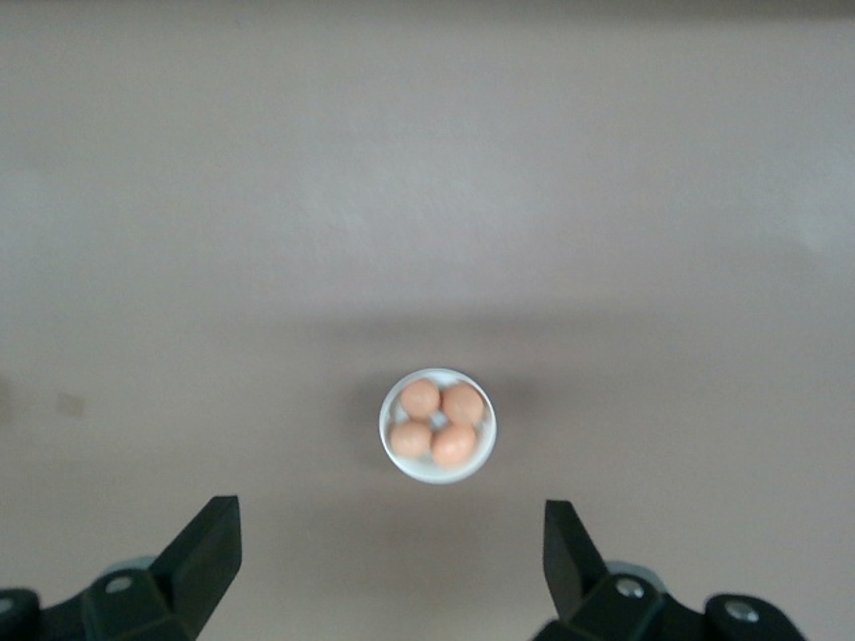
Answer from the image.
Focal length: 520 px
(1) How far ahead of your fingertips is the egg near (452, 446), counting only the way the gripper faces? In cm, please. Tell me briefly.
Solution: 36.0 cm ahead.
(2) What forward advance puts the fingertips level with the bowl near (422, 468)? In cm, please. Tell me briefly.
Solution: 37.1 cm from the fingertips.
(3) Find the left/right offset of the egg near (452, 446) relative to the tips of the gripper. In cm, please. Tell me briefly.
Solution: 3.6 cm to the right.
